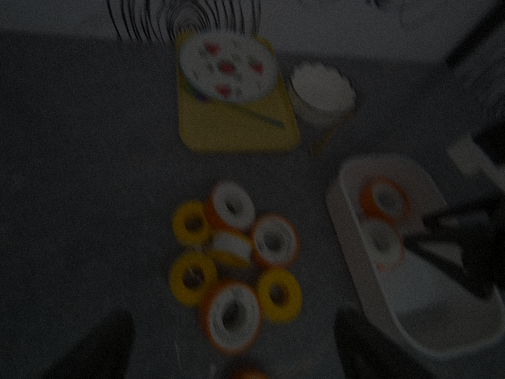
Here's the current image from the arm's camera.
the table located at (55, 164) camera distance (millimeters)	307
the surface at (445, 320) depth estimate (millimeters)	333
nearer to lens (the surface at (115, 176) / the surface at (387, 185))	surface at (115, 176)
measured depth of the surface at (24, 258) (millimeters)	249
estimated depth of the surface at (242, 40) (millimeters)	511
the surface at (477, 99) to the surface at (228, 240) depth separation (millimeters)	425
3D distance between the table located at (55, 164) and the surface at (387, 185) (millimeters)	529
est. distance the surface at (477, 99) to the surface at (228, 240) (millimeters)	839
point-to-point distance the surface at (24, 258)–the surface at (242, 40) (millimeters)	542
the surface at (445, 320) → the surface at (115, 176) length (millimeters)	514
